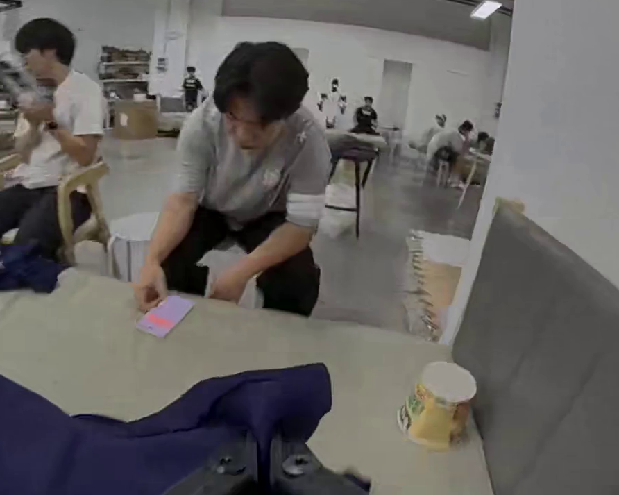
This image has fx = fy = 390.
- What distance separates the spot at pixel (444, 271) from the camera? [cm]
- 265.3 centimeters
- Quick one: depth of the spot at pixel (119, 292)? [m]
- 0.934 meters
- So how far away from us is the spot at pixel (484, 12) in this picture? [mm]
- 6002 millimeters
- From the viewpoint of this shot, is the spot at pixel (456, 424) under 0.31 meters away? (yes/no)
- no
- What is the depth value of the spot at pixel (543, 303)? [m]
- 0.536 meters
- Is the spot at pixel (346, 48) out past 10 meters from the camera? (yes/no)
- no
